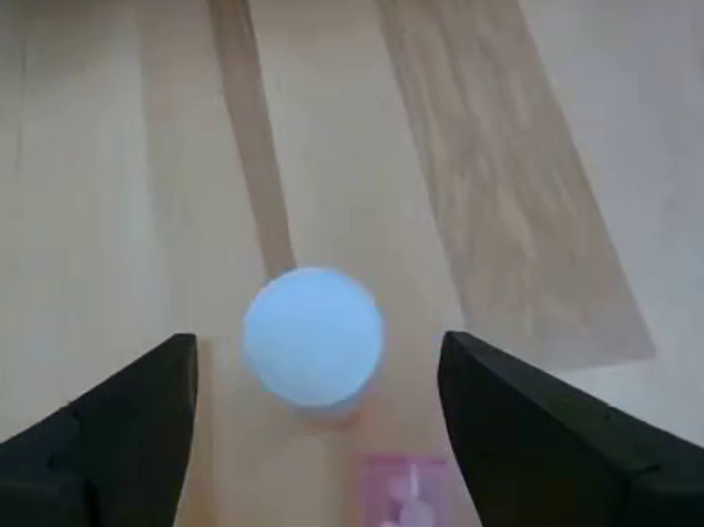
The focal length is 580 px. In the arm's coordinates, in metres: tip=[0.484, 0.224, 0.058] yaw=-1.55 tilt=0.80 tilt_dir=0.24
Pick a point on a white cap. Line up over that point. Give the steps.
White cap: at (312, 337)
Where the gripper would land: (324, 359)
Offset right in the picture ≈ -0.002 m
Offset up in the picture ≈ 0.002 m
Picture right, in the arm's axes = (cos(yaw), sin(yaw)) = (cos(-1.55), sin(-1.55)) = (0.021, -1.000)
Picture up, in the arm's axes = (-sin(yaw), cos(yaw)) = (1.000, 0.021)
Move = offset right · picture right + offset up · picture up = -0.002 · (0.021, -1.000) + 0.002 · (1.000, 0.021) = (0.002, 0.002) m
New position = tip + move = (0.484, 0.224) + (0.002, 0.002) = (0.486, 0.226) m
Distance to move = √(0.002² + 0.002²) = 0.003 m
Lined up already (within 0.02 m)? 0.003 < 0.02, so yes
